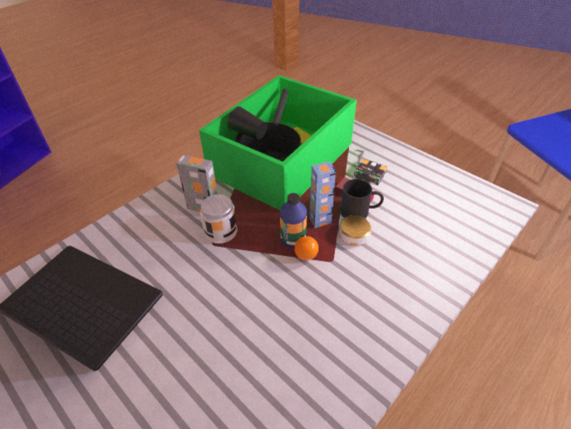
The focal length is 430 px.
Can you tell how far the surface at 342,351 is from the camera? 92.5 centimeters
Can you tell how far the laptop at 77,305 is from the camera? 100.0 centimeters
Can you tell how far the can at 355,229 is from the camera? 112.4 centimeters
